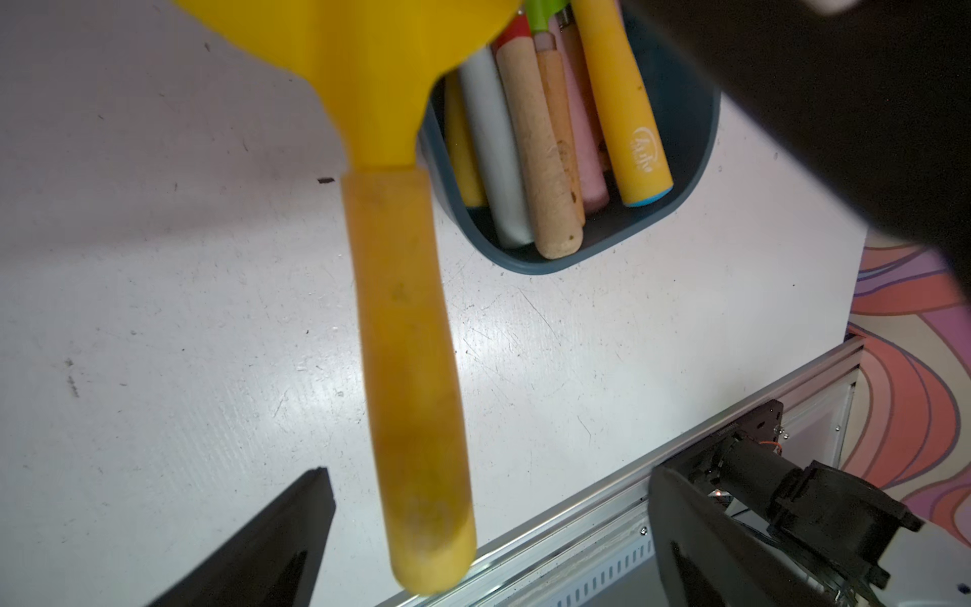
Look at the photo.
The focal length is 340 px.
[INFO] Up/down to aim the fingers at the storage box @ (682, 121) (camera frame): Up
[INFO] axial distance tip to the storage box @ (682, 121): 15.7 cm
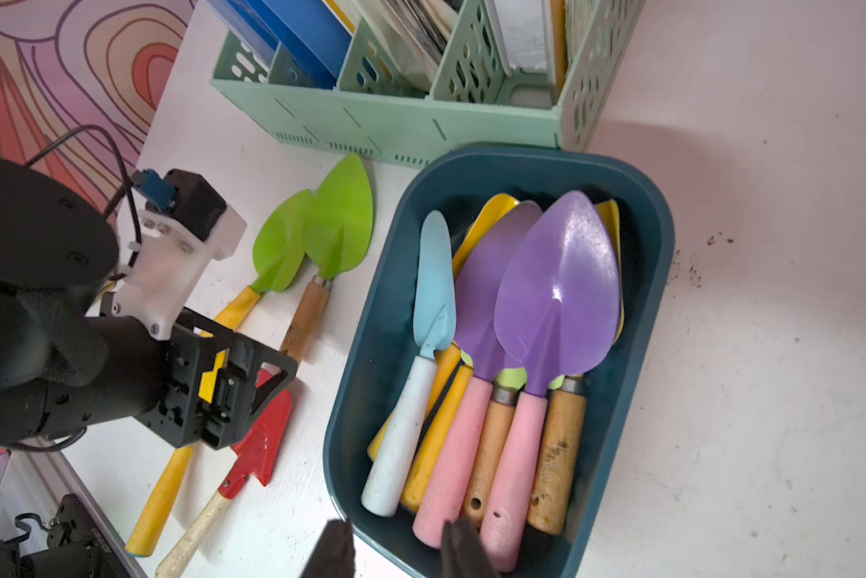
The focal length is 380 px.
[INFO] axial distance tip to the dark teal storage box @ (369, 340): 17.8 cm
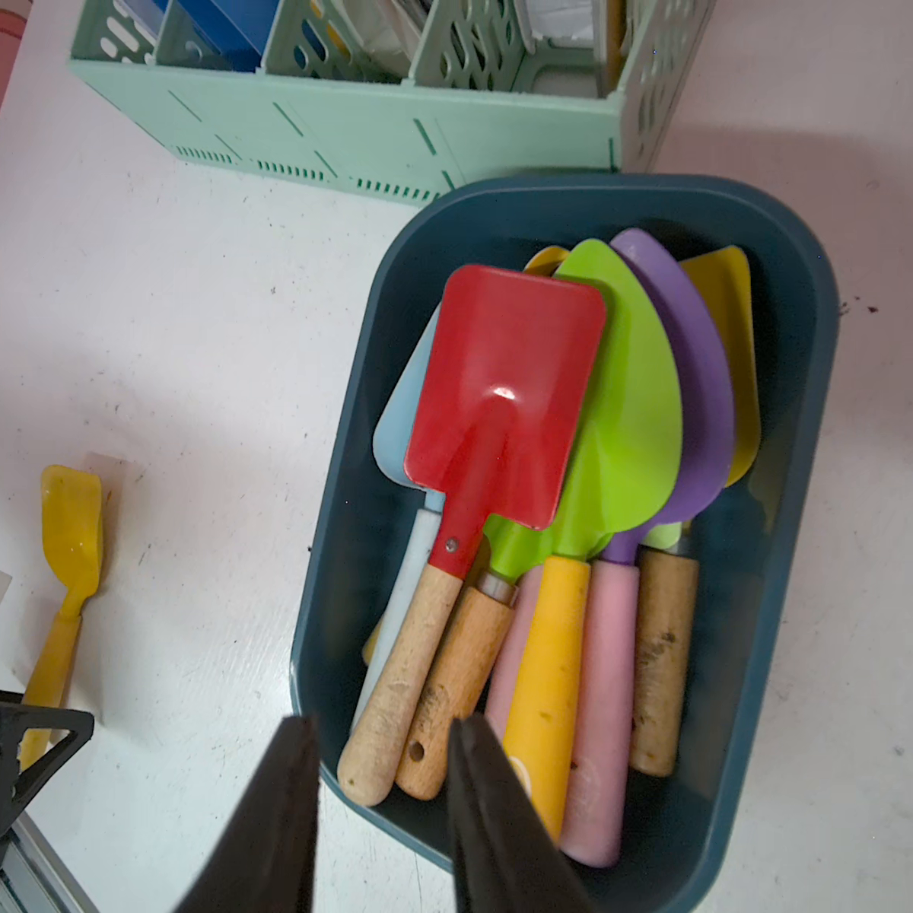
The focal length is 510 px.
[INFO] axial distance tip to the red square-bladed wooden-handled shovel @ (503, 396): 13.5 cm
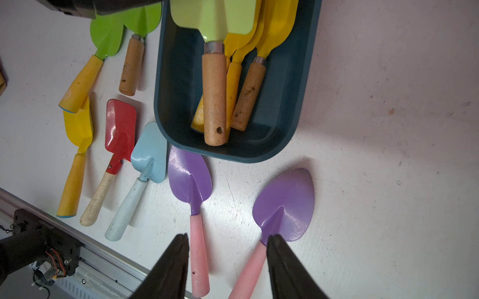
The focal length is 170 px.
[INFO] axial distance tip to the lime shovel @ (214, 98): 12.2 cm
